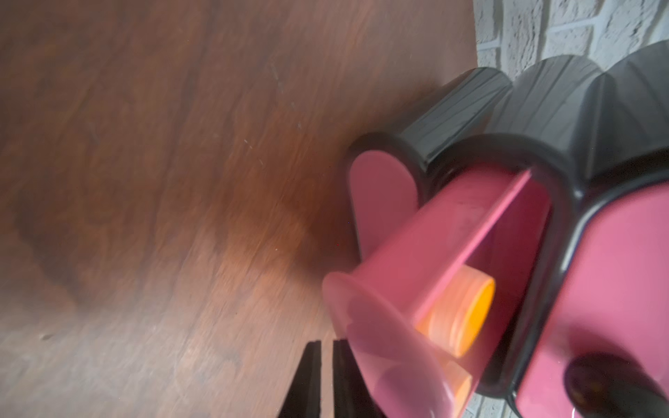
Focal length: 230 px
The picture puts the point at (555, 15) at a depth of 0.281 m.
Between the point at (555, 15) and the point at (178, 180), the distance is 0.435 m.
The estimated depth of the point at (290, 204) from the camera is 0.143 m.
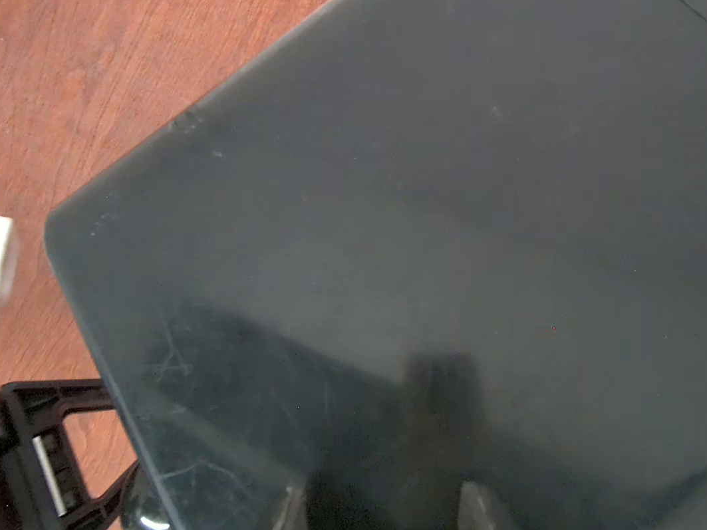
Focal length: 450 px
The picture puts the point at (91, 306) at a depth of 0.139 m.
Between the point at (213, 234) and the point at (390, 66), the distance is 0.073 m.
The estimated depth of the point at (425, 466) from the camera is 0.098 m.
